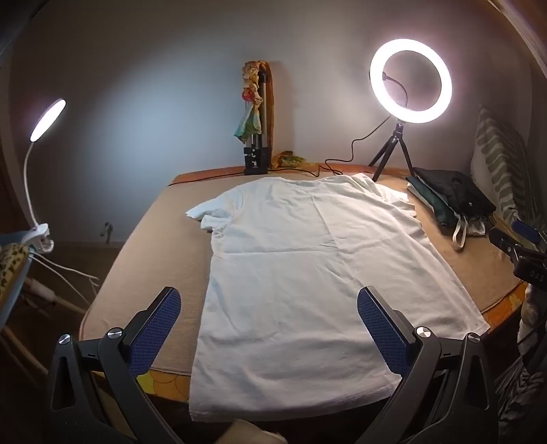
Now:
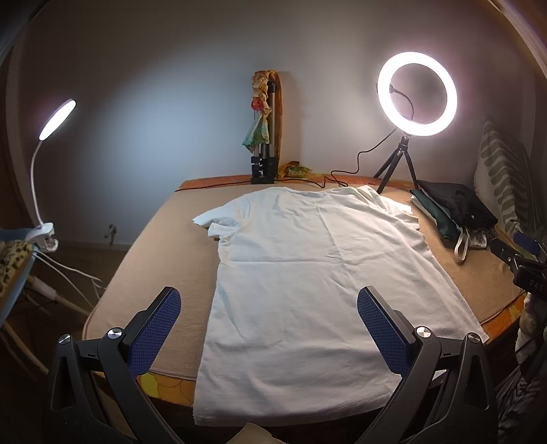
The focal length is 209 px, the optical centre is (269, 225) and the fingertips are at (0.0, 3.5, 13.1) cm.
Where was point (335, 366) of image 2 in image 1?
[331, 358]
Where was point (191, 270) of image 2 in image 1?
[184, 264]
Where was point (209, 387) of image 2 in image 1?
[204, 382]
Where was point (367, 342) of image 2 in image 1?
[363, 332]
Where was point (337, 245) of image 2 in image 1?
[332, 233]
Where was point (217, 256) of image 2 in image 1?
[210, 248]
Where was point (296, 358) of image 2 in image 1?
[291, 350]
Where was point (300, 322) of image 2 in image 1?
[294, 313]
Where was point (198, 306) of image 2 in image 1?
[190, 300]
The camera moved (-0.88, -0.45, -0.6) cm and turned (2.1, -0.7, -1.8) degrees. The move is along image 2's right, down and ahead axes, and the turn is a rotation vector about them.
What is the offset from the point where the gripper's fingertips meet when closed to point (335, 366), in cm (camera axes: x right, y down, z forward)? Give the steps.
In image 1: (331, 358)
Lens distortion: too large to triangulate
Depth: about 19.0 cm
Right of the camera: about 7.6 cm
Down from the camera: about 16.2 cm
Offset = (right, down, depth) - fingertips = (7.6, 16.2, 19.0) - (0.0, 3.5, 13.1) = (7.6, 12.7, 5.9) cm
Between the fingers? no
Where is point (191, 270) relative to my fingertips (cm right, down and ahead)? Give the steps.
In image 1: (184, 264)
Lens distortion: small
Without the rotation = (184, 264) rotated by (-2.1, 0.7, 1.8) degrees = (185, 269)
Disparity in x = 185 - 191 = -6 px, too small to triangulate
Depth: about 32.8 cm
Right of the camera: about -13.2 cm
Down from the camera: about 7.6 cm
Offset = (right, down, depth) - fingertips = (-13.2, 7.6, 32.8) - (0.0, 3.5, 13.1) = (-13.2, 4.1, 19.7) cm
Between the fingers? no
